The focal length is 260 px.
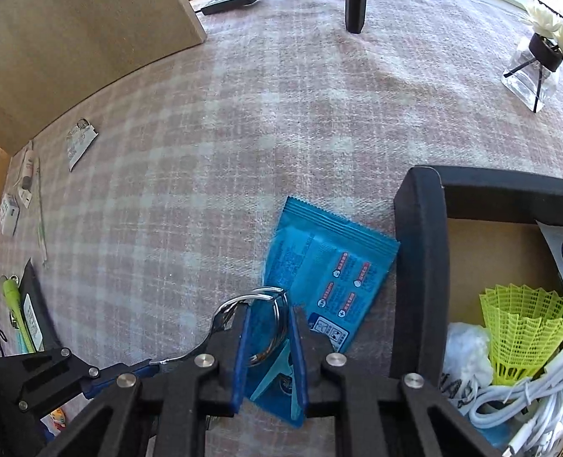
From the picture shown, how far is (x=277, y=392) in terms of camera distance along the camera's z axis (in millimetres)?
124

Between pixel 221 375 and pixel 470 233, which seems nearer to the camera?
pixel 221 375

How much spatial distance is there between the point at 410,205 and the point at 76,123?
382mm

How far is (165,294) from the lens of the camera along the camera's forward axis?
0.537 ft

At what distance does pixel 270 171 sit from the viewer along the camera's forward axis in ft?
0.527

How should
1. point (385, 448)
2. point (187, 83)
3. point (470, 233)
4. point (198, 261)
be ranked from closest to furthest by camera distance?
point (385, 448) < point (470, 233) < point (198, 261) < point (187, 83)

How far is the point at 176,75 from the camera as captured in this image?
0.204 metres

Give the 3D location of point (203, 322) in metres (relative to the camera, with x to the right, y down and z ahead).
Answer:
(-0.050, 0.060, 0.154)

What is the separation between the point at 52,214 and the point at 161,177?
19.3 centimetres

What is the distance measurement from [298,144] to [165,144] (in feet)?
0.357

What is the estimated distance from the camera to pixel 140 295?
0.169 m

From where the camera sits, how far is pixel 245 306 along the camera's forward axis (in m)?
0.113

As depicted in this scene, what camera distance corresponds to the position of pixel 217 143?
6.89 inches

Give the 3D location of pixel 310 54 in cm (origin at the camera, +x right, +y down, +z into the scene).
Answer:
(2.5, -13.9, 17.2)

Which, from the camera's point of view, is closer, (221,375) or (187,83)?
(221,375)

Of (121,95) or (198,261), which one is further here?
(121,95)

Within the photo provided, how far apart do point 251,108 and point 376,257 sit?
0.131m

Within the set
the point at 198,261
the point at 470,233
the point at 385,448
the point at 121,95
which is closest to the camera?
the point at 385,448

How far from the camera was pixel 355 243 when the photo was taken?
135 mm

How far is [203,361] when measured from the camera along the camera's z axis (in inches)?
2.88

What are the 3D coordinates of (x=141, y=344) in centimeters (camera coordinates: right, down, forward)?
(-10.6, 8.8, 16.2)

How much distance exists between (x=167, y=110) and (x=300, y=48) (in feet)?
0.410

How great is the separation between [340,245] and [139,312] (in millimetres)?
152
